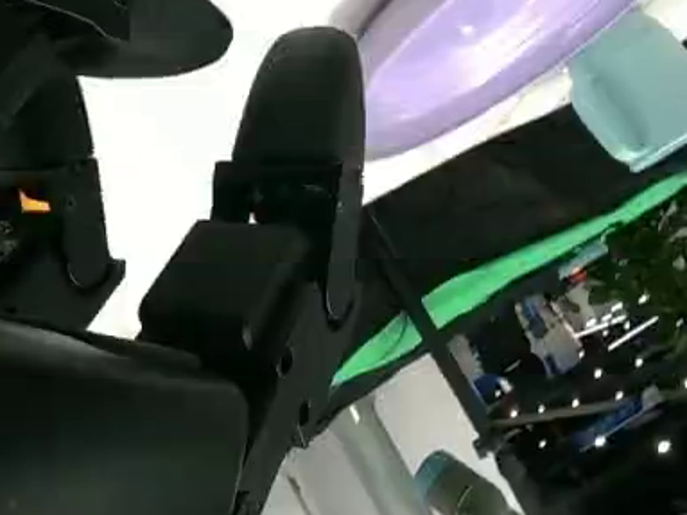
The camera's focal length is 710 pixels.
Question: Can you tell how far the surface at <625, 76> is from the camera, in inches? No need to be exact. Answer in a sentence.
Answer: Seen from the camera, the surface at <625, 76> lies at a depth of 20 inches.

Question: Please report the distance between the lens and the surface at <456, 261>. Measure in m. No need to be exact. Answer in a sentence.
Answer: Along the camera's viewing axis, the surface at <456, 261> is 0.98 meters out.

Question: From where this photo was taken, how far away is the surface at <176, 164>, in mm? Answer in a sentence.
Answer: The surface at <176, 164> has a depth from the camera of 315 millimeters.

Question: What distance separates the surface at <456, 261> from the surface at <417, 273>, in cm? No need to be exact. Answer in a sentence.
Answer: The direct distance between the surface at <456, 261> and the surface at <417, 273> works out to 6 centimeters.

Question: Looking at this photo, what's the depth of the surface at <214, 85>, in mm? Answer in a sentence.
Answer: The surface at <214, 85> has a depth from the camera of 266 millimeters.

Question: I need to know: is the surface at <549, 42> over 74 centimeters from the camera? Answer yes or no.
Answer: no

